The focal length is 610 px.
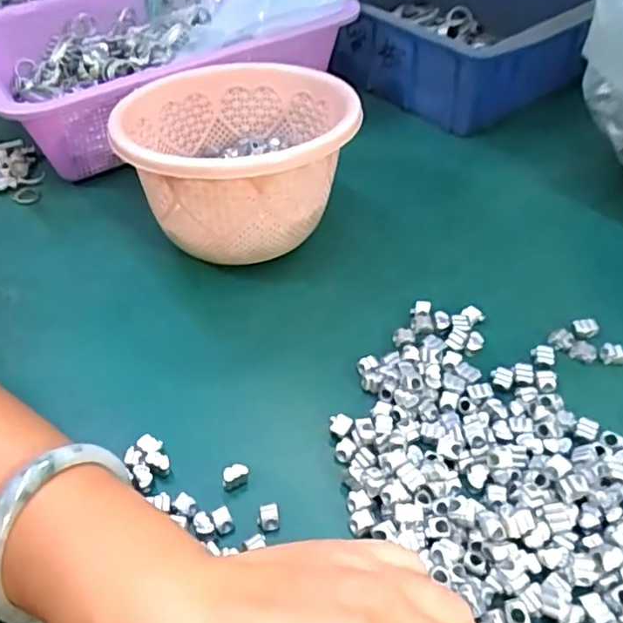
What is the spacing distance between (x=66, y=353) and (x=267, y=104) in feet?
0.734

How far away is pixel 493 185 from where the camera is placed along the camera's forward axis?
1.535ft

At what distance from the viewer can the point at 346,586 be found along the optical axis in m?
0.188

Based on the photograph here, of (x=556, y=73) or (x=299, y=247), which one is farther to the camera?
(x=556, y=73)

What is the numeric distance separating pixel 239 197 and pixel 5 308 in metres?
0.172

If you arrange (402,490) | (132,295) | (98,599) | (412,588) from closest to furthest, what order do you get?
(98,599)
(412,588)
(402,490)
(132,295)

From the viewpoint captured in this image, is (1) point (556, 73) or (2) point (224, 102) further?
(1) point (556, 73)

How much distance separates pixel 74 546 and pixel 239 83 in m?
0.332

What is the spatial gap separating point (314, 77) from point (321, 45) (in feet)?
0.432

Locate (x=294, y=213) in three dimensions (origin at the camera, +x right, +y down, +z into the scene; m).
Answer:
(-0.011, -0.058, 0.363)

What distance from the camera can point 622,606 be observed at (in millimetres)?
246

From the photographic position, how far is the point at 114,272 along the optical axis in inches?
15.53

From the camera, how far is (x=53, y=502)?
0.659 ft

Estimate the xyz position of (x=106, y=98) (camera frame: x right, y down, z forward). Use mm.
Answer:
(-143, -148, 410)

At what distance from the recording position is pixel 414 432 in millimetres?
303

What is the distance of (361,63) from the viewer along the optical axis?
58.8 centimetres

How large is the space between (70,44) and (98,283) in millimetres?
281

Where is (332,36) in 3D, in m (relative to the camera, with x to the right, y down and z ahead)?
(0.015, -0.229, 0.517)

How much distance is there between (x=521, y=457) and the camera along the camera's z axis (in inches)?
11.51

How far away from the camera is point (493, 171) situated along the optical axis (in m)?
0.479

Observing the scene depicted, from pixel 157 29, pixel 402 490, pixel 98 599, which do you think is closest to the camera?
pixel 98 599

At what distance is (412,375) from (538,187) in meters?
0.218

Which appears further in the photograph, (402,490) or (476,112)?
(476,112)
